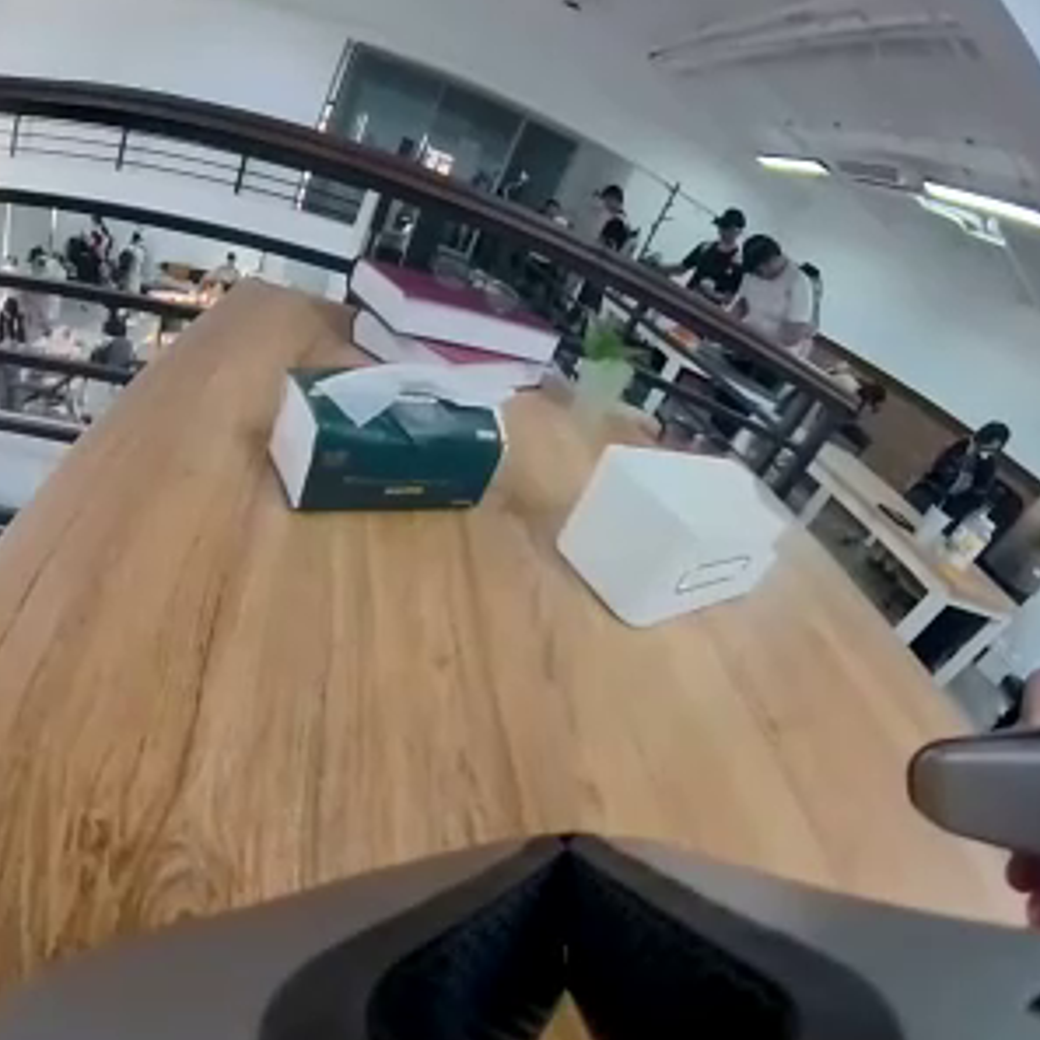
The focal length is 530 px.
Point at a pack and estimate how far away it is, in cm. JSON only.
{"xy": [386, 442], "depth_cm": 34.7}
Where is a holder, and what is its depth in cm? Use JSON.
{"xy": [670, 534], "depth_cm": 38.7}
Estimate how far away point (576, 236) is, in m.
1.018
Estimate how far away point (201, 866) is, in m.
0.169
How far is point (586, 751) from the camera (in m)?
0.311
